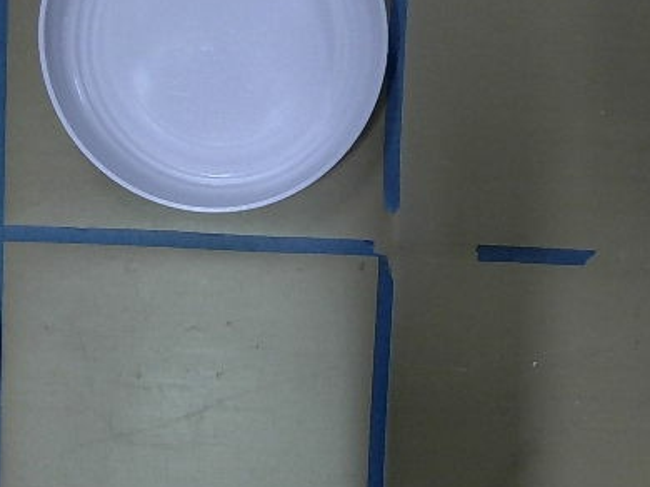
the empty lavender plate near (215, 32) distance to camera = 46.9 cm
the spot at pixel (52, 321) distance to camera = 49.3 cm
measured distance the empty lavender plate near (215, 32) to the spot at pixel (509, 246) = 22.2 cm
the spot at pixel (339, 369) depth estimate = 48.7 cm
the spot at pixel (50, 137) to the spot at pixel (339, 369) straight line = 22.7 cm
